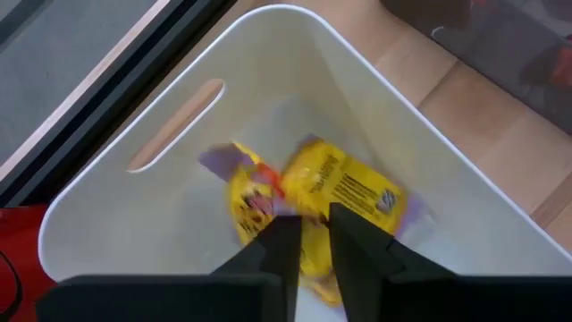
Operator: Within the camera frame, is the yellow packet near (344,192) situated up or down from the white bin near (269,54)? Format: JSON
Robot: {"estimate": "down"}
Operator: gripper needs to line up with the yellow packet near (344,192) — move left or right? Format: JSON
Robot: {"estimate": "right"}
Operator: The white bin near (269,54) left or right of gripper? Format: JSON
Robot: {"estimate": "left"}
